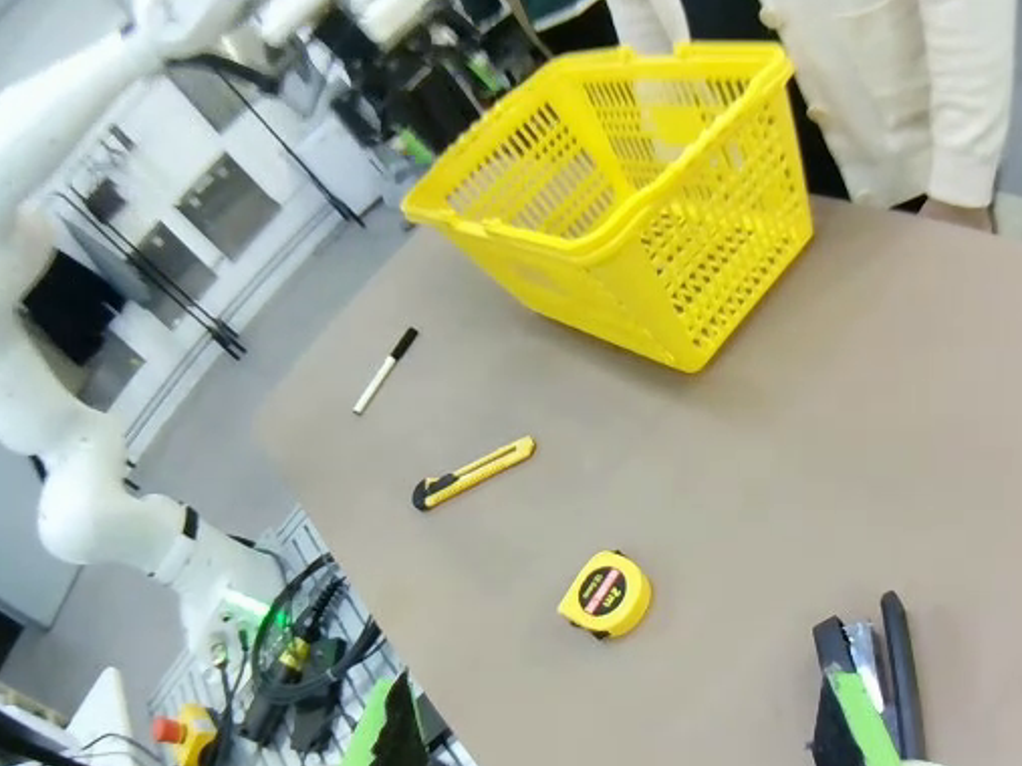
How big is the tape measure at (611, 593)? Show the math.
Physical span ≈ 5.6 cm
Edge pixels: (589, 629), (631, 563)
Apparent span = √((631 − 589)² + (629 − 563)²) = 78 px
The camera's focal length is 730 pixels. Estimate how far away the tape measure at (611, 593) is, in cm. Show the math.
Distance = focal length × physical span ÷ apparent span = 730 × 5.6 ÷ 78 = 52.4 cm
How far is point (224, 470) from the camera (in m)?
3.203
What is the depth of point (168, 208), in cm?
351.3
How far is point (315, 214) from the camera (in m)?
4.163
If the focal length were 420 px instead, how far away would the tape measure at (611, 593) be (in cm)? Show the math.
Distance = focal length × physical span ÷ apparent span = 420 × 5.6 ÷ 78 = 30.2 cm
